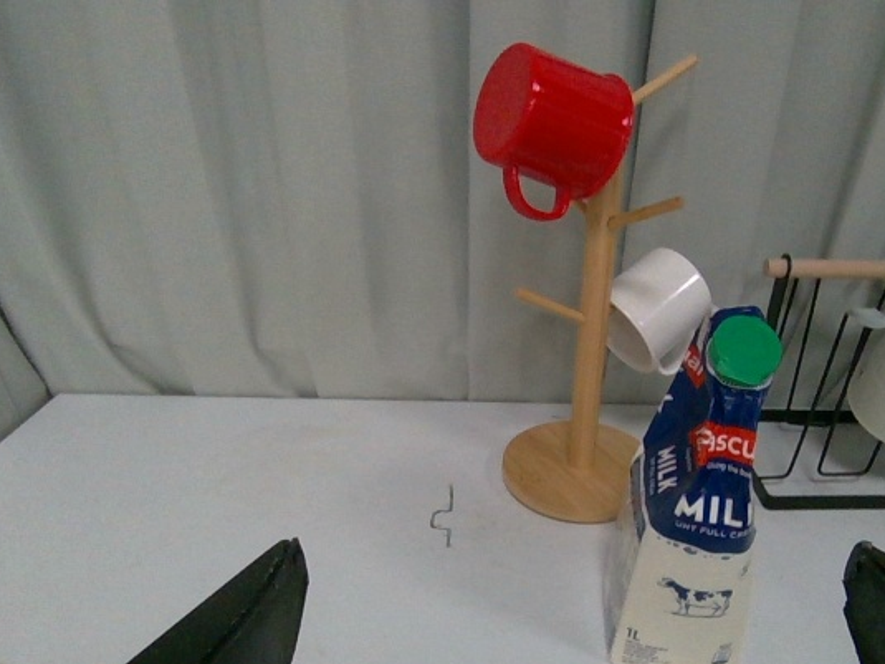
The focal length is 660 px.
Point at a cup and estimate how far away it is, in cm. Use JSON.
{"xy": [662, 302], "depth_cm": 46.5}
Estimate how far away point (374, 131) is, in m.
0.476
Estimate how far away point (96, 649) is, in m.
0.389
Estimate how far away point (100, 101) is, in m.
0.464
